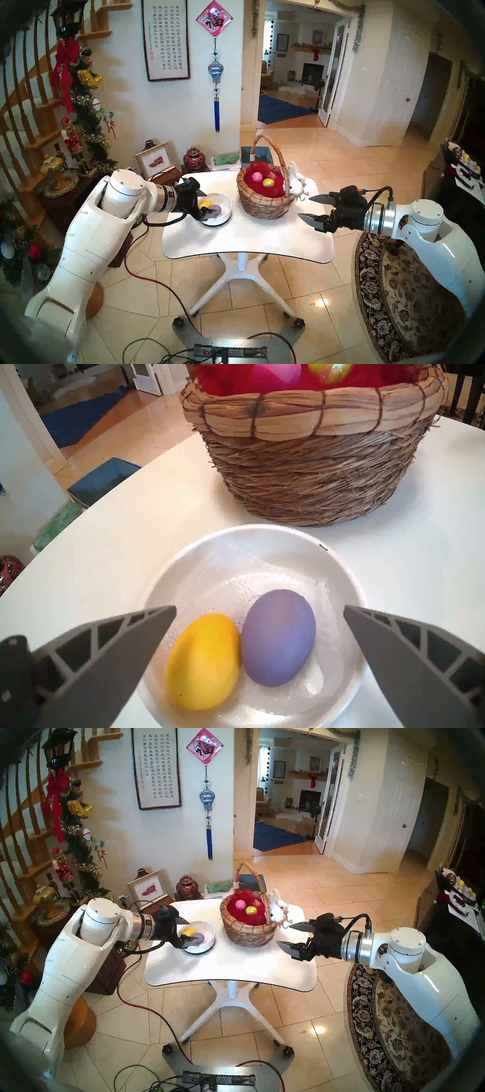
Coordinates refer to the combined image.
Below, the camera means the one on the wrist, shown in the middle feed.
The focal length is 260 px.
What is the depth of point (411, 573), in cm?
20.7
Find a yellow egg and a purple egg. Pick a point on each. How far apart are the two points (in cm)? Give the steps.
Yellow egg: pixel (201, 662), depth: about 13.1 cm
Purple egg: pixel (278, 643), depth: about 13.1 cm
Gap in the image plane: about 4.1 cm
Depth gap = 13.1 - 13.1 = 0.0 cm
Total distance = sqrt(gap in the image plane^2 + depth gap^2) = sqrt(4.1^2 + 0.0^2) = 4.1 cm
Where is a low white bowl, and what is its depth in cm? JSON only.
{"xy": [252, 530], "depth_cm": 18.7}
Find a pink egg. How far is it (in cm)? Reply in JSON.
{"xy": [274, 367], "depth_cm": 18.9}
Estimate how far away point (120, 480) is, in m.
1.462
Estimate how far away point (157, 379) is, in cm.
294.9
